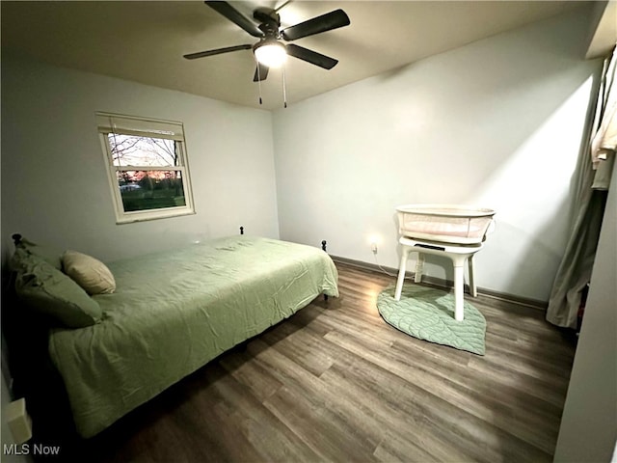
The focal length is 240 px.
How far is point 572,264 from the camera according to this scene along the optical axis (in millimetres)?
1892

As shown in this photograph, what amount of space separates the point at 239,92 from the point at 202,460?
364cm

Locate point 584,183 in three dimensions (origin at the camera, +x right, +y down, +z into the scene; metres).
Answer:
(2.13, -0.37, 1.83)

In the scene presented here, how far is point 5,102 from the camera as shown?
2.08 meters

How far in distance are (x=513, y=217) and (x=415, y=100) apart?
1.59 meters

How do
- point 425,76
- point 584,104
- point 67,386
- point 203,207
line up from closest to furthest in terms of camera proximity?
1. point 67,386
2. point 584,104
3. point 425,76
4. point 203,207

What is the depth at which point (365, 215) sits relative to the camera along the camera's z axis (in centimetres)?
333

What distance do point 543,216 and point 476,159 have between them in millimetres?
770

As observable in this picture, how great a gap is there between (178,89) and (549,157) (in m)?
4.04

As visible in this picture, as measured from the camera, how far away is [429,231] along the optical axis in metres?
2.11

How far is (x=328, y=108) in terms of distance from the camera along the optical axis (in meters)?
3.39

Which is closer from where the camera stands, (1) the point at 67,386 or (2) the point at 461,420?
(1) the point at 67,386

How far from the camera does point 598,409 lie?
0.67 meters

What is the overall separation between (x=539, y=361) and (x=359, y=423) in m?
1.38

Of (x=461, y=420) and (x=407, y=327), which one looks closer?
(x=461, y=420)

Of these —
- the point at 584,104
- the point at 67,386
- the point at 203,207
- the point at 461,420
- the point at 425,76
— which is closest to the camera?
the point at 67,386

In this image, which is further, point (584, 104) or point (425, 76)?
point (425, 76)

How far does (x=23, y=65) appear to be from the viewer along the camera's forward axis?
84.1 inches

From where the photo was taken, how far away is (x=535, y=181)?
2137 millimetres

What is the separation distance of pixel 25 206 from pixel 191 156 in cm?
169

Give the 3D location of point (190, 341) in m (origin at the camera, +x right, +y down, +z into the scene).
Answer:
(-0.71, 0.67, 1.43)

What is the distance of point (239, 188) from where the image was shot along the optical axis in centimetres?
389

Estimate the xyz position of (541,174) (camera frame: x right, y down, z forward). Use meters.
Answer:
(2.07, -0.51, 2.10)
